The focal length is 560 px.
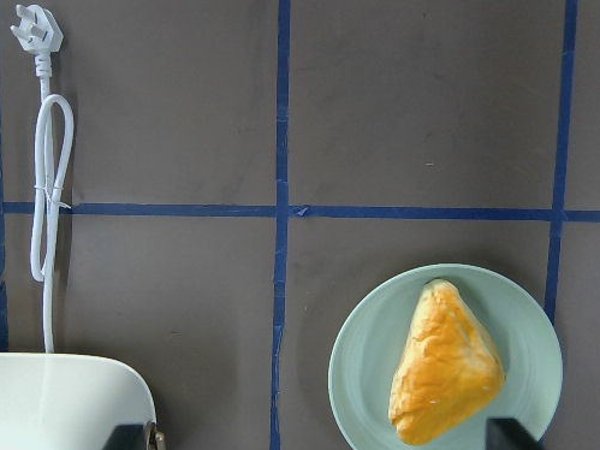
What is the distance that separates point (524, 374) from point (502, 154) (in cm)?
19.3

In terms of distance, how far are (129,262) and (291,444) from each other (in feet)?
0.721

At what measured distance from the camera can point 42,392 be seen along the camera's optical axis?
40.9 cm

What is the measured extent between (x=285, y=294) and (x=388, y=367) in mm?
112

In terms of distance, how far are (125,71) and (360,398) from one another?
346 mm

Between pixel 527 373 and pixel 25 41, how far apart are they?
0.504 m

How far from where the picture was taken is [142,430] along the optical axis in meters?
0.142

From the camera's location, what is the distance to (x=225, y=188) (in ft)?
1.559

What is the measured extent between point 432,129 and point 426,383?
210mm

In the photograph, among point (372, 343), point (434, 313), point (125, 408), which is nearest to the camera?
point (125, 408)

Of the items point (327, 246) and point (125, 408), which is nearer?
point (125, 408)

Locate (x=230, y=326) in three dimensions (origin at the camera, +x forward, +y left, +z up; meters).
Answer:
(0.490, 0.062, -0.090)

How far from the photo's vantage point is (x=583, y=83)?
477 mm

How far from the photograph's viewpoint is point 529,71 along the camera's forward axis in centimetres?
47.3

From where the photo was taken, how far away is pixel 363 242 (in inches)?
19.11

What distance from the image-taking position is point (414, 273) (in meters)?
0.468

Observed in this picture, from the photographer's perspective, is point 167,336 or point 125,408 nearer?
point 125,408

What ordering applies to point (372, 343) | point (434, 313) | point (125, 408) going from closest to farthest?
point (125, 408) < point (434, 313) < point (372, 343)

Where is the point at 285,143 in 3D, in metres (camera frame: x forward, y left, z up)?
(0.473, 0.012, 0.069)

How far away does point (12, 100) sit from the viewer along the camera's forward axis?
45.9 centimetres

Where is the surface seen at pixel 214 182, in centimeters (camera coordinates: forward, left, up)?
(47.4, 7.3, 3.7)

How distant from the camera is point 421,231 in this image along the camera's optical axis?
1.595 feet

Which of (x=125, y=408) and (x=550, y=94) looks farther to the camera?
(x=550, y=94)
